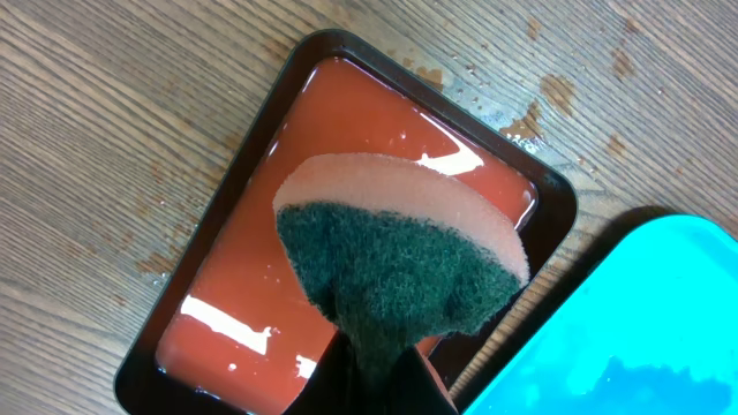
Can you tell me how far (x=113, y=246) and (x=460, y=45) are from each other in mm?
268

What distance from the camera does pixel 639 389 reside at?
0.955 feet

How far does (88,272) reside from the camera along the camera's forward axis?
25.8cm

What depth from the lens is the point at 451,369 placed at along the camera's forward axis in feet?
0.823

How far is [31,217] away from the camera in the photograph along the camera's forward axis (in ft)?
0.815

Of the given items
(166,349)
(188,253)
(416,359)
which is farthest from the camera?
(166,349)

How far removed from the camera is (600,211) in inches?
10.36

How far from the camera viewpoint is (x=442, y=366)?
0.261 meters

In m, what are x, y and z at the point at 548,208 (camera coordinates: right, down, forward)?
(0.116, 0.000, 0.243)

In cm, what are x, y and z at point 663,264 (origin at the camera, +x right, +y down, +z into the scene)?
(21.3, 4.1, 27.0)

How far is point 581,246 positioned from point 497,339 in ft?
0.302

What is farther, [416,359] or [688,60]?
[688,60]

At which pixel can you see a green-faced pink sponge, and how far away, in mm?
(398, 261), 76 mm

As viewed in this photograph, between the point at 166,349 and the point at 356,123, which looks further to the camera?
the point at 166,349

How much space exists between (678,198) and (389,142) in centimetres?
21.1

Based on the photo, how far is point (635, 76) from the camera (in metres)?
0.244

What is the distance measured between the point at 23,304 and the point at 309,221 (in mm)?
302

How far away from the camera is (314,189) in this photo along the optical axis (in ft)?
0.263
